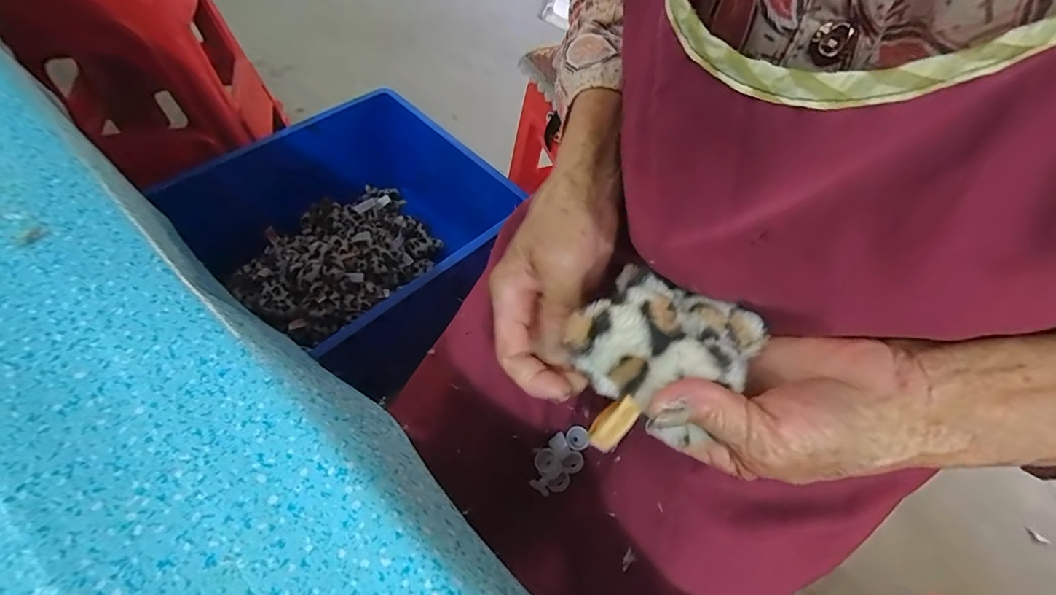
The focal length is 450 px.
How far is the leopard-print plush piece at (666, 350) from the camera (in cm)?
22.3
